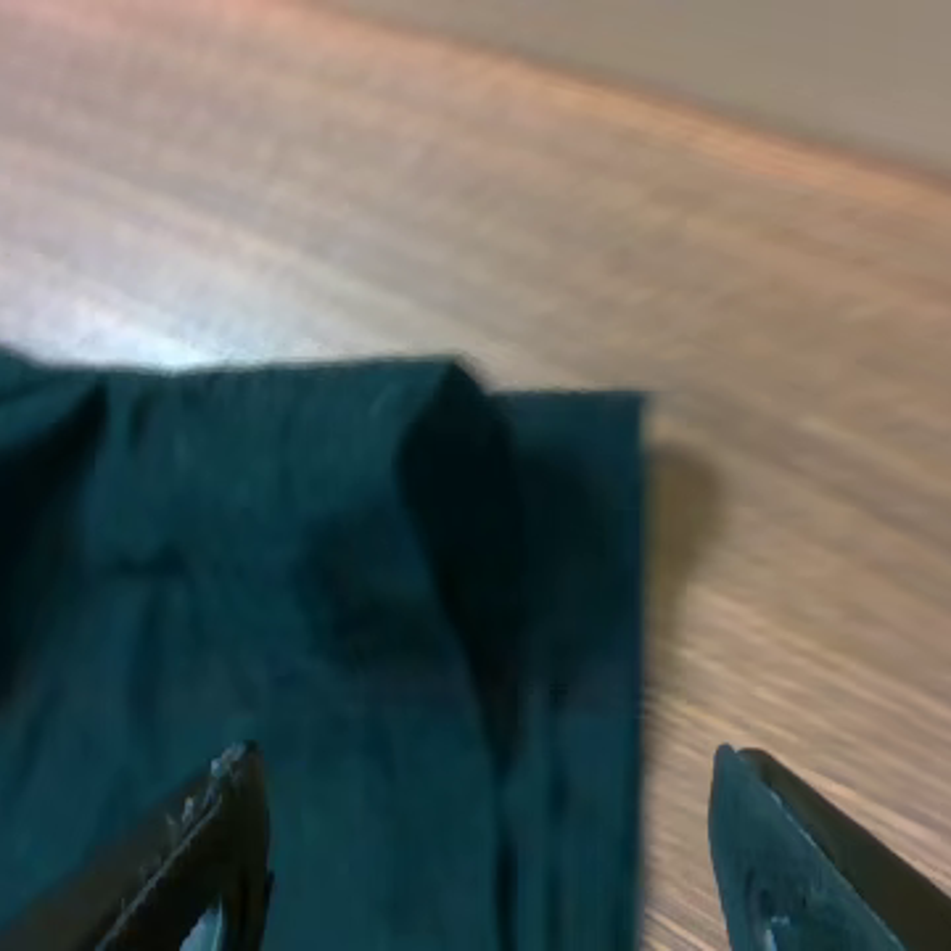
Operator: is the dark cloth @ (46,577) more right than the gripper fingers
Robot: no
Operator: How far must the jaws travel forward to reach the level of the dark cloth @ (46,577)? Roughly is fine.
Robot: approx. 128 millimeters
